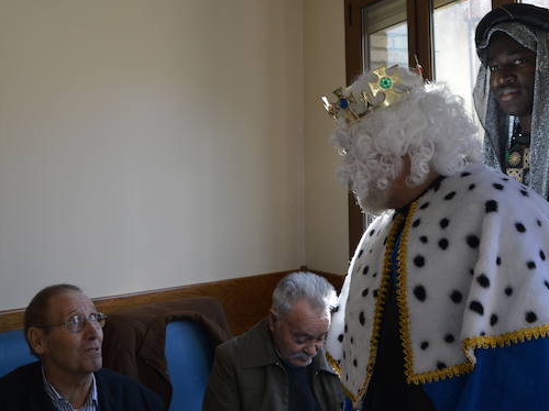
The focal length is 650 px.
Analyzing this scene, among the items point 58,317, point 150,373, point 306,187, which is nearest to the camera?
point 58,317

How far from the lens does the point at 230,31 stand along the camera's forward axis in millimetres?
3879

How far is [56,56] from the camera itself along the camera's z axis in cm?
308

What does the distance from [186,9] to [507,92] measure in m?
2.20

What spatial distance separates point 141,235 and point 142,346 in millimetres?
787

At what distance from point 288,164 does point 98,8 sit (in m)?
1.56

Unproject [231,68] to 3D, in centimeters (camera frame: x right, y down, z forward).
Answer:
(-26, -83, 389)

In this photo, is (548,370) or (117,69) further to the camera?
(117,69)

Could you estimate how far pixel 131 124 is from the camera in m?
3.39

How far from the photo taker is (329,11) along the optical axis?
13.1 feet

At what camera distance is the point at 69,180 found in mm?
3136

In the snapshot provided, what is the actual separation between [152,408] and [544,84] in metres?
1.58

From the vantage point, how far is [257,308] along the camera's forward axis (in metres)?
3.96

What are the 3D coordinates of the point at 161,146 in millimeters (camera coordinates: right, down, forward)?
(-617, -321, 3531)

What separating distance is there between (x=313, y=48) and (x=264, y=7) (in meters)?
0.41

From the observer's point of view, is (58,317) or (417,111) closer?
(417,111)

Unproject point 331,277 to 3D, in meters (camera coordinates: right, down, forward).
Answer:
(0.35, 0.43, 4.00)

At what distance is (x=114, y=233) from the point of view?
3.31 metres

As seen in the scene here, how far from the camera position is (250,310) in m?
3.91

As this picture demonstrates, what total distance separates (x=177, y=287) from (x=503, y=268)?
2.41m

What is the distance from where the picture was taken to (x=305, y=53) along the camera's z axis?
167 inches

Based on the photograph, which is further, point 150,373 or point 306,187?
point 306,187

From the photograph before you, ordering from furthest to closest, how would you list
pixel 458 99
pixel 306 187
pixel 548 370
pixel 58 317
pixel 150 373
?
pixel 306 187
pixel 150 373
pixel 58 317
pixel 458 99
pixel 548 370
